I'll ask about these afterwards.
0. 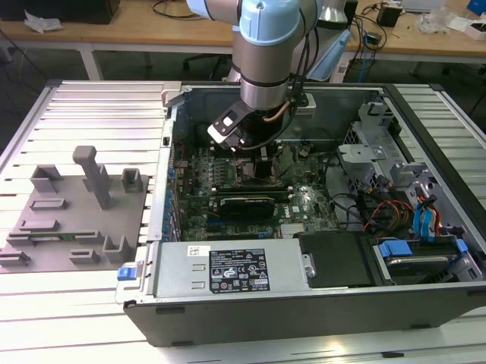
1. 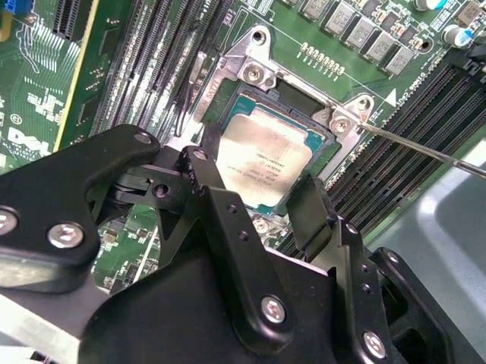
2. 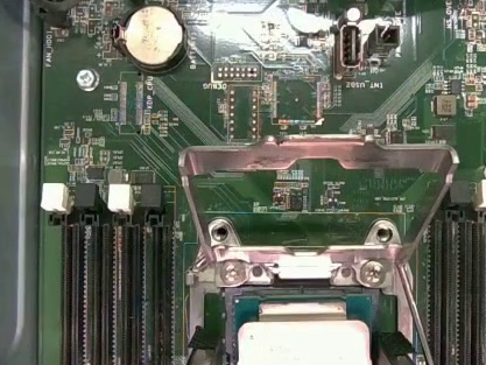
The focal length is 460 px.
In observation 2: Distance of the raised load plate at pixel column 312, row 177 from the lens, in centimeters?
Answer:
I'd estimate 16 cm.
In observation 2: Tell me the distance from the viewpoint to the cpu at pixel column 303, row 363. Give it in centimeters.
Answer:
The camera is 14 cm from the cpu at pixel column 303, row 363.
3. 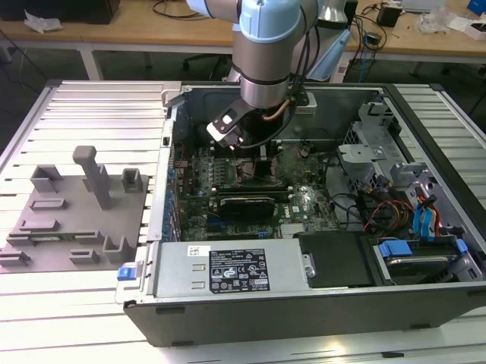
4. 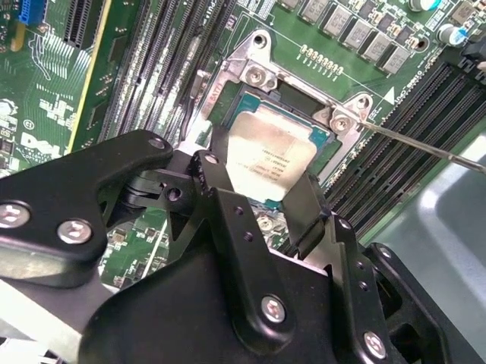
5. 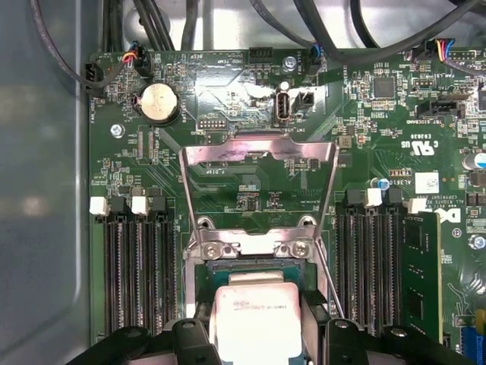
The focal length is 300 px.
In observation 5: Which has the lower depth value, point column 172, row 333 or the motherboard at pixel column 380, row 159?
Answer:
Point column 172, row 333 is in front.
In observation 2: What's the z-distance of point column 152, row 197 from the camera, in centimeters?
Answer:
The depth is 15 cm.
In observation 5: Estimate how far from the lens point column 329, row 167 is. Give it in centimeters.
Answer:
17 cm.
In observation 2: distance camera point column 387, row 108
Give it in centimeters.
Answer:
16 cm from the camera.
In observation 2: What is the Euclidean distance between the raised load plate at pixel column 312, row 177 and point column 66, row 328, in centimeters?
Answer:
It comes to 10 cm.
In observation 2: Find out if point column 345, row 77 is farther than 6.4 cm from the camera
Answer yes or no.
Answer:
yes
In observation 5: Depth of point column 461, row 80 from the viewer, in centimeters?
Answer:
17 cm, roughly.
